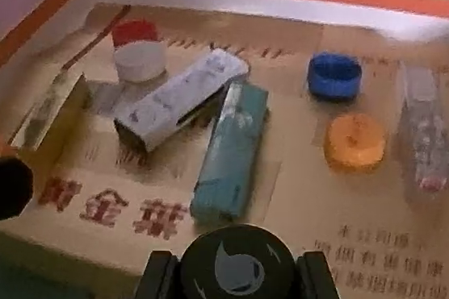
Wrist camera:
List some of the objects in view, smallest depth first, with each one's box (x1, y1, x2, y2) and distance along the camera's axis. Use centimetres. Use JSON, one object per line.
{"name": "teal small box", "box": [190, 81, 268, 225], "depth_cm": 21.3}
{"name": "orange bottle cap", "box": [324, 113, 387, 171], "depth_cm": 22.8}
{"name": "white small box", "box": [114, 49, 250, 152], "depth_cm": 24.2}
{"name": "blue bottle cap", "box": [307, 52, 362, 102], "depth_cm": 26.8}
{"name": "red and white cap", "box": [111, 19, 166, 83], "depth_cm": 28.7}

